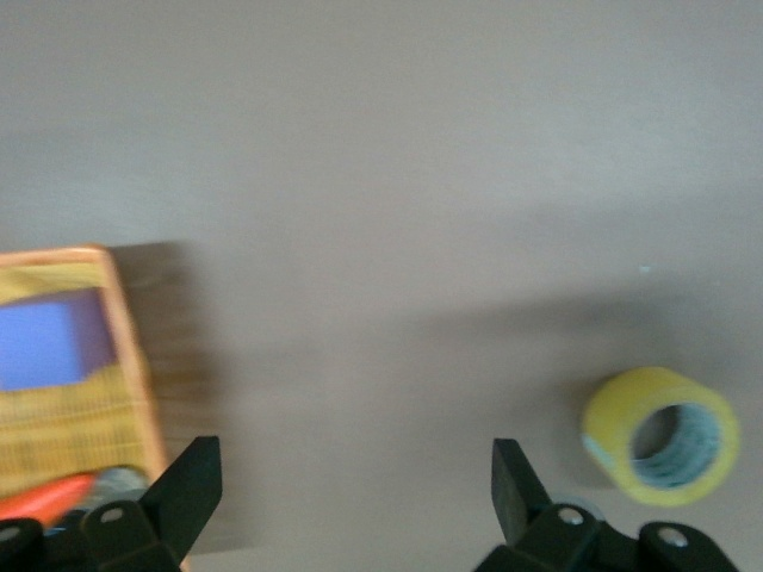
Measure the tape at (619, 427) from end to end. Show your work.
Real size ≈ 10.8 cm
Edge pixels: (613, 482), (707, 387)
Size in pixels = √((707 − 613)² + (482 − 387)²) = 134 px
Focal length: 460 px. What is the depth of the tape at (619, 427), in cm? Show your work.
Distance from the camera = focal length × real size ÷ size in pixels = 460 × 10.8 ÷ 134 = 37.1 cm
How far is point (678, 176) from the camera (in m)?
0.394
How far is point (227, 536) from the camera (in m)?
0.422
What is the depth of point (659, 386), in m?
0.377
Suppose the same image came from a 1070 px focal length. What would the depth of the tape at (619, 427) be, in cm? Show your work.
Distance from the camera = focal length × real size ÷ size in pixels = 1070 × 10.8 ÷ 134 = 86.2 cm
